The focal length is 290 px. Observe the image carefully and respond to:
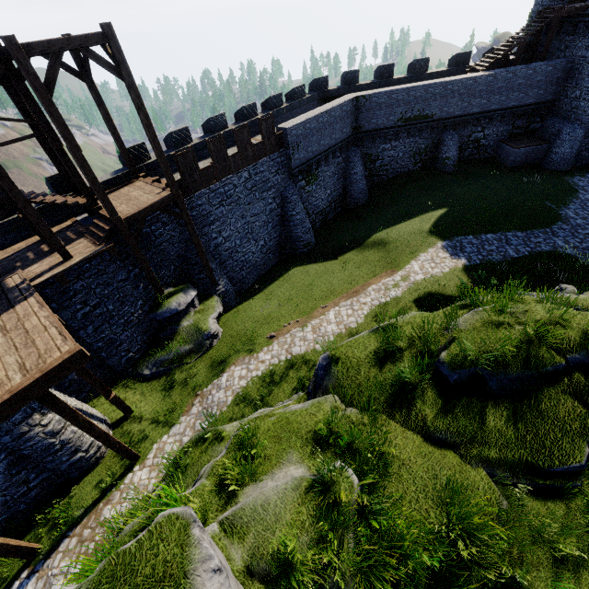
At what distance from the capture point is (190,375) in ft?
49.2

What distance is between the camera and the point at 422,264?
57.8ft

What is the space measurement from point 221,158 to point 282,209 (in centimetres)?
639

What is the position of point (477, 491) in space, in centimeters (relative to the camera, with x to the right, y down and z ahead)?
(358, 387, 577)

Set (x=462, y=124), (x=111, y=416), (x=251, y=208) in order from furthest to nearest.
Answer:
1. (x=462, y=124)
2. (x=251, y=208)
3. (x=111, y=416)

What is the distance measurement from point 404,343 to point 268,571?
5899mm

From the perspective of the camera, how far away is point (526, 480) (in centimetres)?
596

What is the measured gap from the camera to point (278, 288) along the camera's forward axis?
2042 centimetres

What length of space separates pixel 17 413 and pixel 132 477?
14.9 feet

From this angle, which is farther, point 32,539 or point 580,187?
point 580,187

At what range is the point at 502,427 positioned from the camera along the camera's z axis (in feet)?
20.7

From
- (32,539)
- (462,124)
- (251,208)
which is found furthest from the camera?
(462,124)

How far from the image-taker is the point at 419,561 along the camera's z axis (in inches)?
196

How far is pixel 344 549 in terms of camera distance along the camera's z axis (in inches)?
196

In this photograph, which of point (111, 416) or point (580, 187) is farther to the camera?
point (580, 187)

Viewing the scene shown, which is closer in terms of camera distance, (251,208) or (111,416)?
(111,416)

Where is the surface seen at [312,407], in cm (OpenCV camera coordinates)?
(45, 281, 734)

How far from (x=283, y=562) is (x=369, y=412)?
10.9 ft

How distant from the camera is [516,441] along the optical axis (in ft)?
20.2

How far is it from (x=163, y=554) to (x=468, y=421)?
6.14 metres

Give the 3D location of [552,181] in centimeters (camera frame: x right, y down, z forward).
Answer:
(1971, -861, 2248)

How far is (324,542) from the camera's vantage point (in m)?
4.93

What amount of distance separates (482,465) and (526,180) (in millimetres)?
25581
